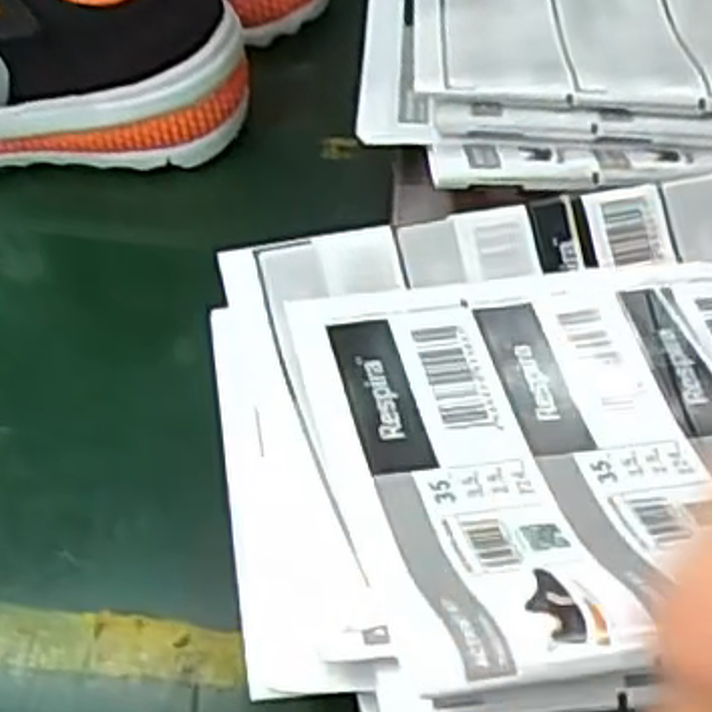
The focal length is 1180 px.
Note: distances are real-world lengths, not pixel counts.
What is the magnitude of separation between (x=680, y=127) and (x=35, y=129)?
0.771ft

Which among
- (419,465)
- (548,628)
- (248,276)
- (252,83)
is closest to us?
(548,628)

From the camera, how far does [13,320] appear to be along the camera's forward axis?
508 millimetres

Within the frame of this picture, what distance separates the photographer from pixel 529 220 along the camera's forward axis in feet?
1.215

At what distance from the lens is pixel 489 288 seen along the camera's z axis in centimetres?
34.8

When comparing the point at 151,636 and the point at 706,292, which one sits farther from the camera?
the point at 706,292

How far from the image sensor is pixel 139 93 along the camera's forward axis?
0.439m

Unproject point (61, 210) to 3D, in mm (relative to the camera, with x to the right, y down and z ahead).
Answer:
(-120, -60, 475)

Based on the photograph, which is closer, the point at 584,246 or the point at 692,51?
the point at 584,246

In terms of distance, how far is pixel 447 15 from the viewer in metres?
0.450

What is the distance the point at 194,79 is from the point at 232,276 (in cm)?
11.6

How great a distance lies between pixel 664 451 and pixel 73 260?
0.278m

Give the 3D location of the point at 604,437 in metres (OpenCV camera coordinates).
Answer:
(0.065, 0.022, 0.316)

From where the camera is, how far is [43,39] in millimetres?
420

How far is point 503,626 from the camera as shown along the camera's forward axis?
251 millimetres

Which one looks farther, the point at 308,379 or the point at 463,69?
the point at 463,69

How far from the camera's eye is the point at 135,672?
1.040 feet

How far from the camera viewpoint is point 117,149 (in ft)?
1.495

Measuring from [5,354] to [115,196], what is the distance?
0.320 ft

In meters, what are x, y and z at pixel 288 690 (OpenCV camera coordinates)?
(-0.016, 0.077, 0.271)

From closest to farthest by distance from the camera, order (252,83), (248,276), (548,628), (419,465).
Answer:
(548,628) < (419,465) < (248,276) < (252,83)

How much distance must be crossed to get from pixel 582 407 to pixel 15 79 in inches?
9.71

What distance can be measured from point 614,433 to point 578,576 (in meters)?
0.058
